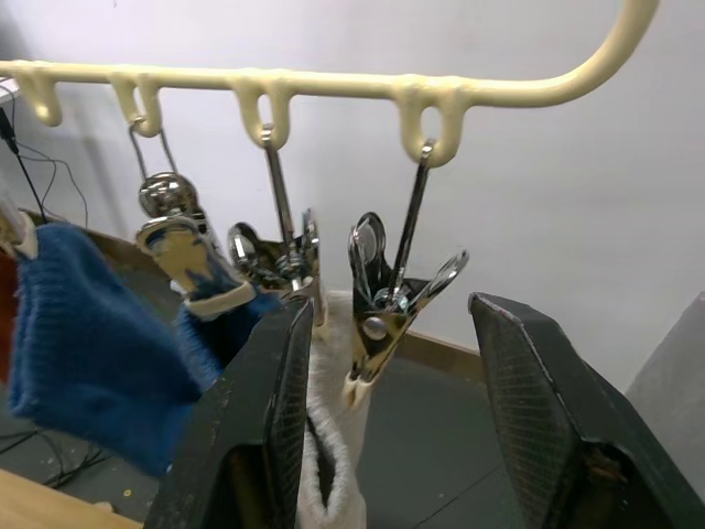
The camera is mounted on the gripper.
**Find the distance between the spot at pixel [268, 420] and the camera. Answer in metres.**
0.06 metres

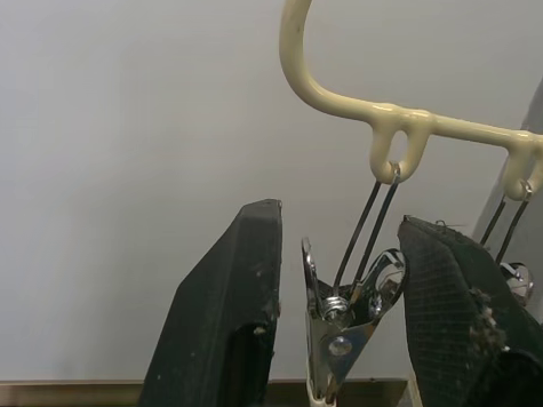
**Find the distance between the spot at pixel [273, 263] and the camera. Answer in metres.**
0.07 metres

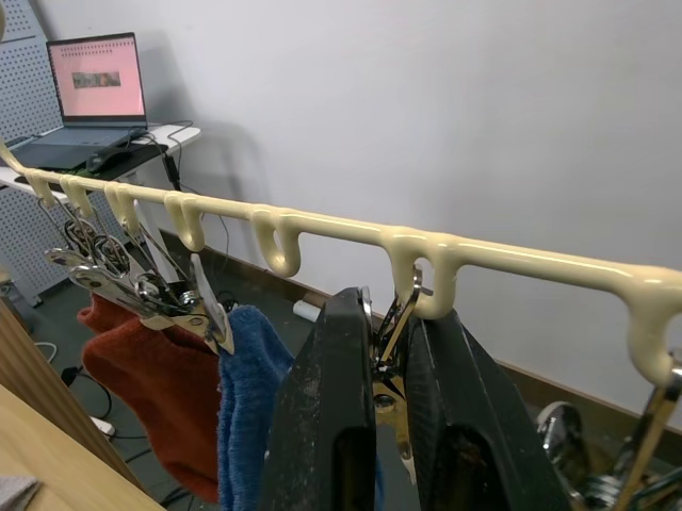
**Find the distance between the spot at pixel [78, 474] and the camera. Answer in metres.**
0.33 metres

